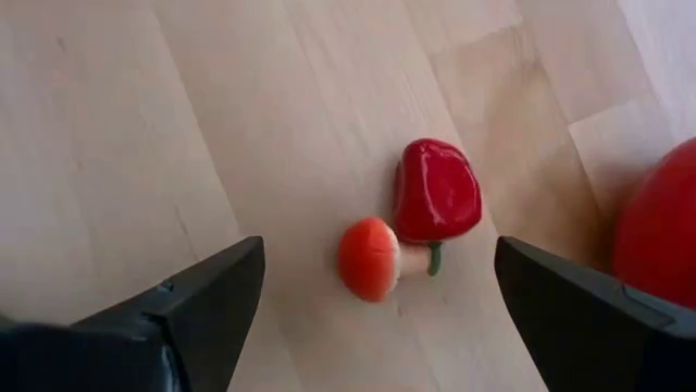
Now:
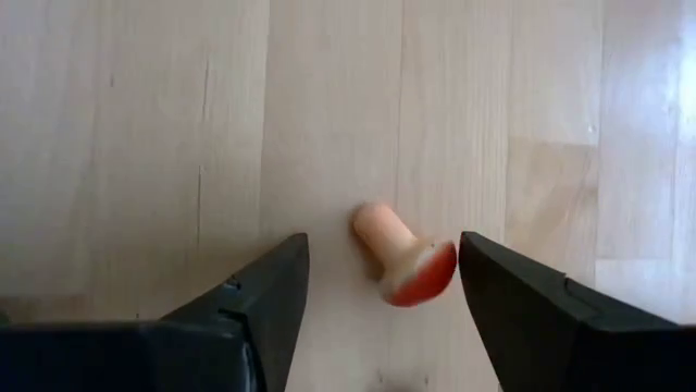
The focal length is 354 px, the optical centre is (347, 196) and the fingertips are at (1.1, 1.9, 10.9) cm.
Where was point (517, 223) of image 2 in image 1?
[469, 126]
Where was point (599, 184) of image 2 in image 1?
[540, 55]
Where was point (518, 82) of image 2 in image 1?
[416, 4]
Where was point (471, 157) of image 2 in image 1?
[398, 87]
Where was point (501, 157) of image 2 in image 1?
[428, 75]
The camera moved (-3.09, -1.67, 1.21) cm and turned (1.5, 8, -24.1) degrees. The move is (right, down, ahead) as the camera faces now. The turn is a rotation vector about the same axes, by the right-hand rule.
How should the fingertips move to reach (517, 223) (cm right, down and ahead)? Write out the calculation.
Same point in image 1: (469, 126)
Lens distortion: small
With the camera's turn undone = (469, 126) rotated by (-1.5, -8, 24.1) degrees = (432, 181)
Shift in x = 432 − 517 = -85 px
Pixels from centre = 432 − 347 = 85 px
Depth = (focal length × move right − pixels from centre × move ahead) / shift = (354 × (-3.09) − 85 × 1.21) / (-85) = (-1093.86 − 102.85) / (-85) = -1196.71 / (-85) = 14.1 cm
Right of the camera = (x − centre x) × depth / focal length = (517 − 347) × 14.1 / 354 = 6.8 cm
Down from the camera = (y − centre y) × depth / focal length = (223 − 196) × 14.1 / 354 = 1.1 cm
Offset = (right, down, depth) − fingertips = (6.8, 1.1, 14.1) − (1.1, 1.9, 10.9) = (5.7, -0.8, 3.2) cm
Would the fingertips close on that exact spot? no
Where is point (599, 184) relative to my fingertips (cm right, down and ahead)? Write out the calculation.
Same point in image 1: (540, 55)
Lens distortion: small
With the camera's turn undone = (540, 55) rotated by (-1.5, -8, 24.1) degrees = (515, 149)
Shift in x = 515 − 599 = -84 px
Pixels from centre = 515 − 347 = 168 px
Depth = (focal length × move right − pixels from centre × move ahead) / shift = (354 × (-3.09) − 168 × 1.21) / (-84) = (-1093.86 − 203.28) / (-84) = -1297.14 / (-84) = 15.4 cm
Right of the camera = (x − centre x) × depth / focal length = (599 − 347) × 15.4 / 354 = 11.0 cm
Down from the camera = (y − centre y) × depth / focal length = (184 − 196) × 15.4 / 354 = -0.5 cm
Offset = (right, down, depth) − fingertips = (11.0, -0.5, 15.4) − (1.1, 1.9, 10.9) = (9.9, -2.4, 4.5) cm
Would the fingertips close on that exact spot? no
